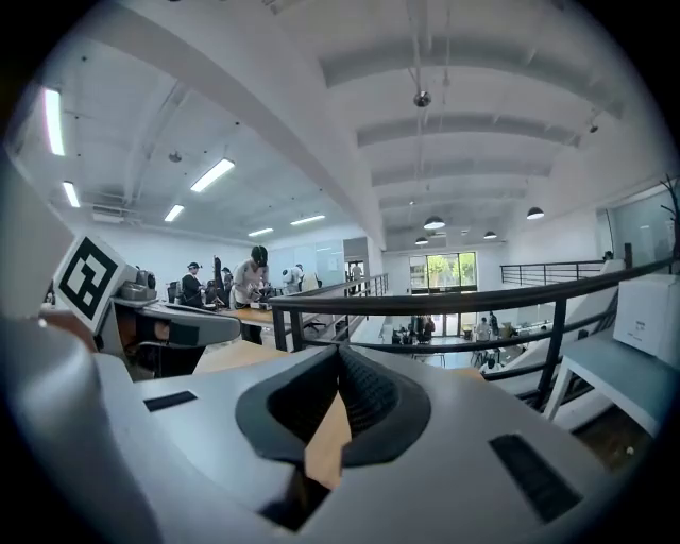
From the lens, point (x=434, y=272) is about 5.6 m away.
Along the camera's viewing axis, point (x=363, y=160) is 3.2 m out.
From the lens, point (x=204, y=222) is about 4.6 m away.
From where the picture was taken, point (x=381, y=124) is about 2.3 m away.
In camera coordinates, point (x=426, y=309) has a depth of 0.6 m.
In this image, the depth of point (x=266, y=189) is roughly 3.9 m.
Measured from the camera, point (x=258, y=308) is 1.7 m away.
